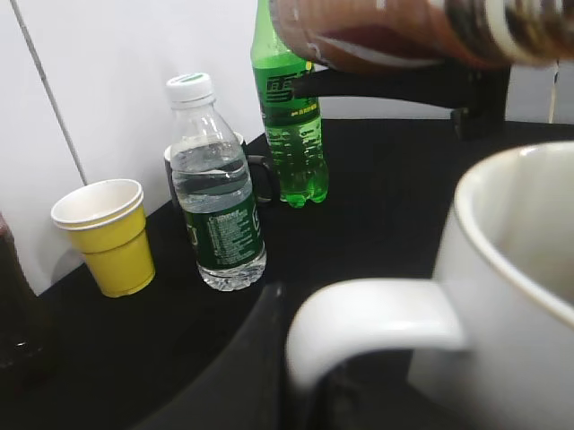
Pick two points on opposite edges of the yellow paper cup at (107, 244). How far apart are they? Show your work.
Physical span ≈ 10.4 cm
Endpoints: (92, 184), (120, 296)
Span in pixels = √((120 - 92)² + (296 - 184)²) = 115 px
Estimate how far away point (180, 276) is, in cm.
39.7
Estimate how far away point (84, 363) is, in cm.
32.0
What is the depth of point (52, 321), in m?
0.317
